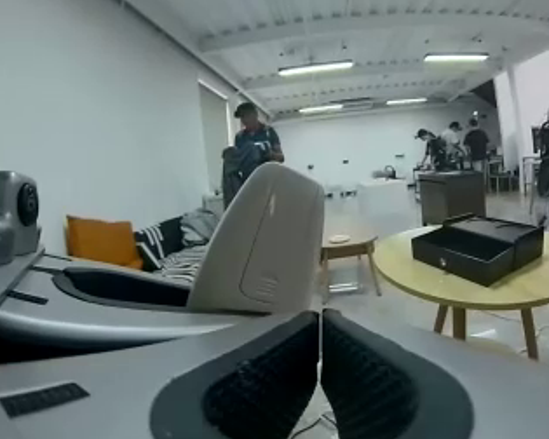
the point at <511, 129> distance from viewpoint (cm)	371
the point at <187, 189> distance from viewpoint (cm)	335
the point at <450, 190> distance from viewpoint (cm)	244
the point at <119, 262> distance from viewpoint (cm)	189
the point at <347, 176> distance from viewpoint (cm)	527
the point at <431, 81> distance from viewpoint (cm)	430
